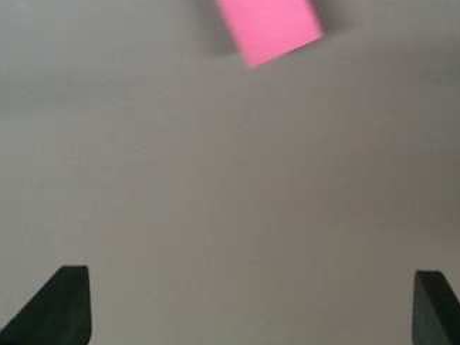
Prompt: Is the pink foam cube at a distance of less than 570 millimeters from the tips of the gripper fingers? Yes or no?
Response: yes

